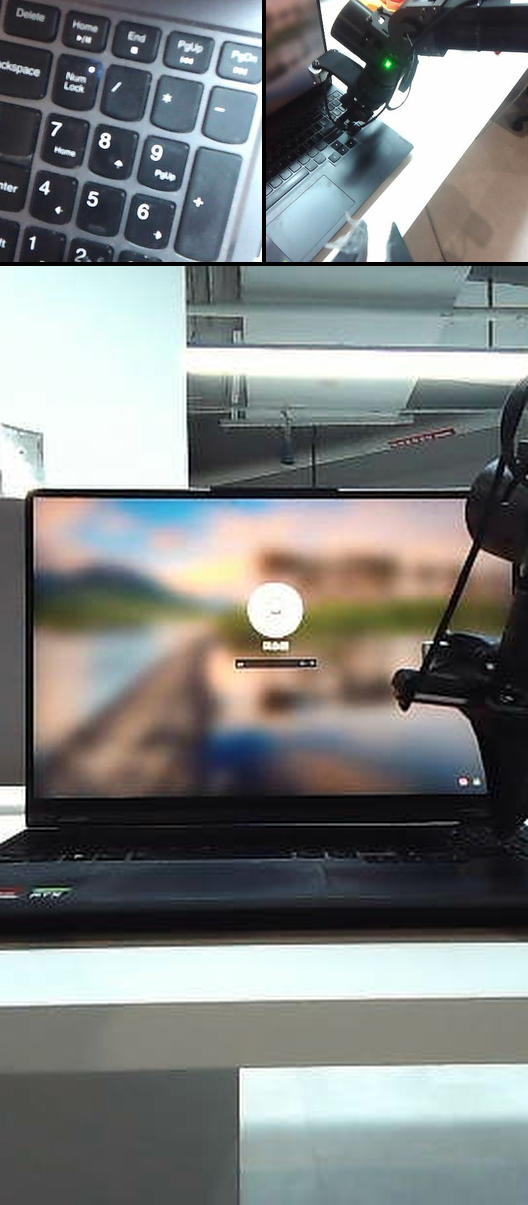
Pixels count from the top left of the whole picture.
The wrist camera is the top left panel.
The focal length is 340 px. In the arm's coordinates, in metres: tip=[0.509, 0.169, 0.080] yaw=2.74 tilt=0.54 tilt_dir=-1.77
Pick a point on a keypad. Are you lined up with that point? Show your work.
Keypad: pixel (103, 174)
Spot straight below the gripper: (98, 244)
Error right in the picture ≈ 0.001 m
Error up in the picture ≈ 0.022 m
Picture right, in the arm's axes = (cos(yaw), sin(yaw)) = (cos(2.74), sin(2.74)) = (-0.920, 0.391)
Picture up, in the arm's axes = (-sin(yaw), cos(yaw)) = (-0.391, -0.920)
Move = error right × picture right + error up × picture up = 0.001 × (-0.920, 0.391) + 0.022 × (-0.391, -0.920) = (-0.010, -0.020) m
New position = tip + move = (0.509, 0.169) + (-0.010, -0.020) = (0.499, 0.149) m
Length of the move = √((-0.010)² + (-0.020)²) = 0.022 m
Lined up (within 0.02 m)? 0.022 ≥ 0.02, so no
